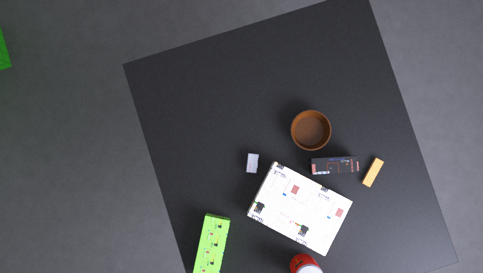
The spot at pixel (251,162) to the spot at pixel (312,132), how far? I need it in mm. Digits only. 197
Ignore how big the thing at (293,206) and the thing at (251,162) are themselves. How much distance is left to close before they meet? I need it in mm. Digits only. 30
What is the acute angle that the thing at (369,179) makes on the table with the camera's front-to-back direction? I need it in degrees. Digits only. 31
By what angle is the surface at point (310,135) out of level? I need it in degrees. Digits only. 0
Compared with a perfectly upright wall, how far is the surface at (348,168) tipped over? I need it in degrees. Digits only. 90
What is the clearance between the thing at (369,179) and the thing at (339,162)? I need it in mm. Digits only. 35
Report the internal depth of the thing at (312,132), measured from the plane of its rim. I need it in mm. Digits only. 30
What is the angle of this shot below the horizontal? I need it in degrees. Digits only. 87
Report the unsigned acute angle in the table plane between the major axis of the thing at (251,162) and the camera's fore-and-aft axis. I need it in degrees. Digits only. 7
